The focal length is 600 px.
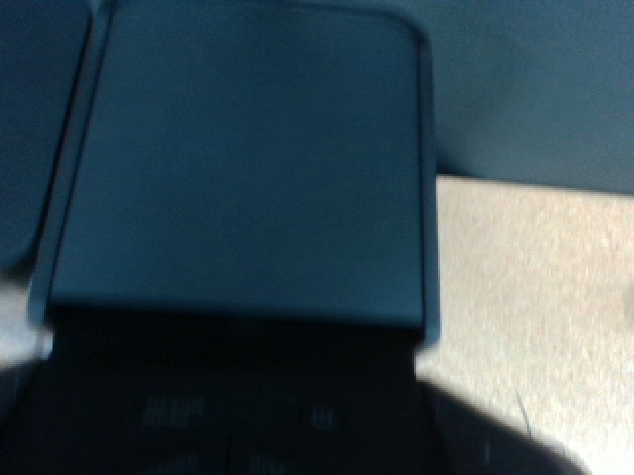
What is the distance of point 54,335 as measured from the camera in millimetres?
173

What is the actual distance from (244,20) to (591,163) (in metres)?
0.38

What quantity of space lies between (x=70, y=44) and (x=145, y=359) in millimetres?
111

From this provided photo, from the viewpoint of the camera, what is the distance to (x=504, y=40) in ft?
1.25

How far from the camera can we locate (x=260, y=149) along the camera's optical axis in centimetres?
19.8

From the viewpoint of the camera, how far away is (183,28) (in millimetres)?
212

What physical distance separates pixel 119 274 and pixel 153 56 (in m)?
0.08

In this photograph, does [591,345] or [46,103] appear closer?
[46,103]

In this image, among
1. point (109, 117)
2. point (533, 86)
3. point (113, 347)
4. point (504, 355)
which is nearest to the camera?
point (113, 347)

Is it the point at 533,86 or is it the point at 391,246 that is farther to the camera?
the point at 533,86

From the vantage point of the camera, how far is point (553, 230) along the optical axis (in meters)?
0.55

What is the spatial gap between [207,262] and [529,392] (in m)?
0.39

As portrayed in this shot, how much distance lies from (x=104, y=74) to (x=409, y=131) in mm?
104

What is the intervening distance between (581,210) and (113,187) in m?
0.48

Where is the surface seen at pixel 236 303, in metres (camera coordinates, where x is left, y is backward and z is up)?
(0.026, -0.178, -0.020)

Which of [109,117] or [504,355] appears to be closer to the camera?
[109,117]

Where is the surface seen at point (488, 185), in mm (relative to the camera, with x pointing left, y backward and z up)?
(-148, -557, 48)

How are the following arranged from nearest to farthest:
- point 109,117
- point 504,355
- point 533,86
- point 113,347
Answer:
point 113,347
point 109,117
point 533,86
point 504,355

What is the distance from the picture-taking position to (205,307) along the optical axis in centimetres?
17.7

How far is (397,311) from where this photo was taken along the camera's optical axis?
183 mm

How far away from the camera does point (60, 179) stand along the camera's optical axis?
18.7 centimetres

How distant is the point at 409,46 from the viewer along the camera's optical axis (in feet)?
0.73

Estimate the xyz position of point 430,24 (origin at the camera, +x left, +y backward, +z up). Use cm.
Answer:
(-6.6, -38.9, 13.6)
